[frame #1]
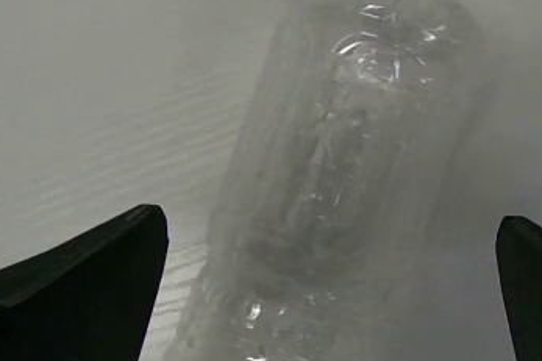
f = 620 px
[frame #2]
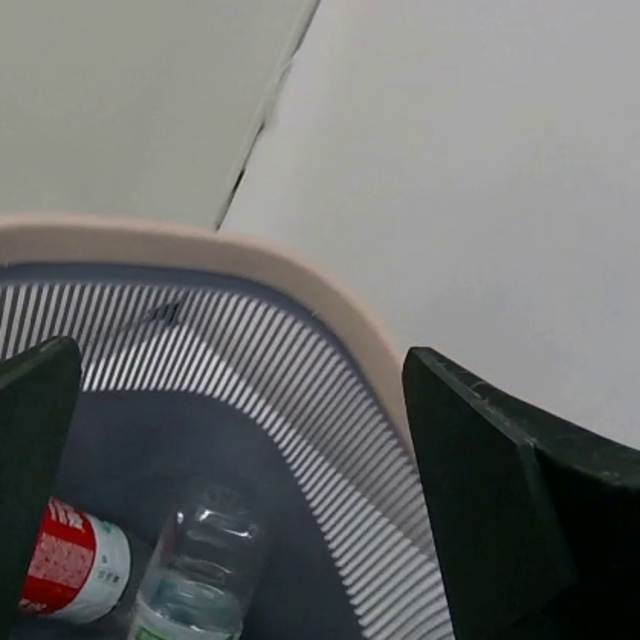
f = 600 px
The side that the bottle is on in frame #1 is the right.
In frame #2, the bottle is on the left.
